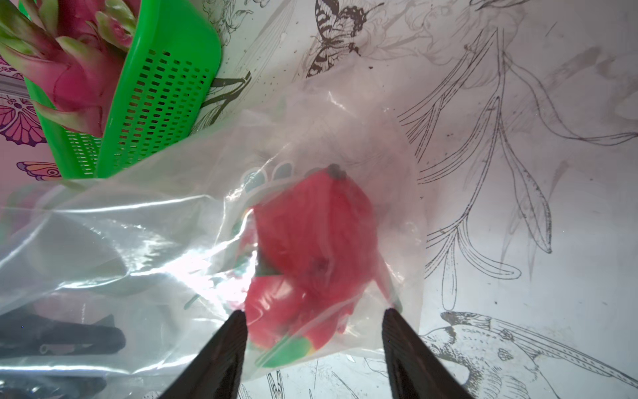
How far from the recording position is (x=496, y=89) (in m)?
0.146

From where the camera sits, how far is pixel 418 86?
16.8cm

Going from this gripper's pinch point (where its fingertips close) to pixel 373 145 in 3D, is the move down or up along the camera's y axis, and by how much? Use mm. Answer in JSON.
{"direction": "up", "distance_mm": 90}

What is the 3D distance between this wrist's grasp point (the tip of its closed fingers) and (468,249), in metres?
0.125

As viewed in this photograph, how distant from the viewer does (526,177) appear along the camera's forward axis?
0.140 m

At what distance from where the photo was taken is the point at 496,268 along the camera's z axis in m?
0.149

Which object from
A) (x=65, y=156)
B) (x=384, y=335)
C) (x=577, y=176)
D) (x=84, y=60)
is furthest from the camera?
(x=65, y=156)

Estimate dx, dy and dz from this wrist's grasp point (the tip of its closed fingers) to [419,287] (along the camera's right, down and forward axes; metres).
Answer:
(0.081, 0.015, 0.077)

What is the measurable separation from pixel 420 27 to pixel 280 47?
131 mm

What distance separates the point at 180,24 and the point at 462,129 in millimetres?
254

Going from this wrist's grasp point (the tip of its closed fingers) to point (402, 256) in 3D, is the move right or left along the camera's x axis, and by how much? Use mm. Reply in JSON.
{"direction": "right", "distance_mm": 70}

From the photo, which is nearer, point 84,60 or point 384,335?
point 384,335

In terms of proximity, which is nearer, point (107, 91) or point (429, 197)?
point (429, 197)

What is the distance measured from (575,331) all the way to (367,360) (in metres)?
0.138

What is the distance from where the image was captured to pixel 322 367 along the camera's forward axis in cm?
21.8

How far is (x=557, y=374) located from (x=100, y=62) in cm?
46.6

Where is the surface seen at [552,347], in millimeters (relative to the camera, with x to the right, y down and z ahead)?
(147, 87, 137)

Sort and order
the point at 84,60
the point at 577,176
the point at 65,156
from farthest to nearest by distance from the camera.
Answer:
the point at 65,156
the point at 84,60
the point at 577,176

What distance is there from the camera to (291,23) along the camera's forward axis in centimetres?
22.0

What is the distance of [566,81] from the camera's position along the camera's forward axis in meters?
0.130

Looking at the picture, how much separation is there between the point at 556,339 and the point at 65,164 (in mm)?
492

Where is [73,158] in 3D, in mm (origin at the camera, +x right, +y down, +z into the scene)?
(-307, -45, 285)

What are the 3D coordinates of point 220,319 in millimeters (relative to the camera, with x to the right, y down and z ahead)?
(-101, 125, 243)

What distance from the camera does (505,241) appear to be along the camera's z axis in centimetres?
14.6

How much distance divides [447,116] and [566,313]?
0.133 meters

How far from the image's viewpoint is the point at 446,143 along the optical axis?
6.32 inches

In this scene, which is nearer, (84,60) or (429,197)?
(429,197)
